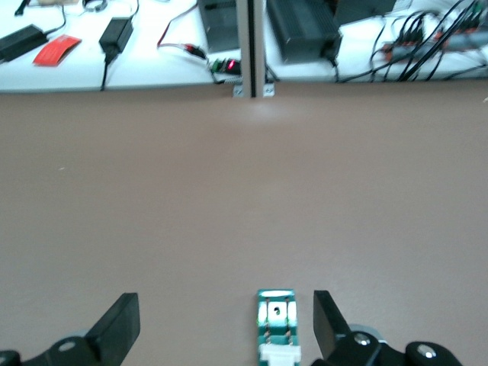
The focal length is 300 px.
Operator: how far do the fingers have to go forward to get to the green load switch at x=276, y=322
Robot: around 13.6 centimeters
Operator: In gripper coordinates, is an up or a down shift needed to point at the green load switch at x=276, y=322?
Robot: down
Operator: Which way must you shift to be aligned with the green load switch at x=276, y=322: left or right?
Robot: right
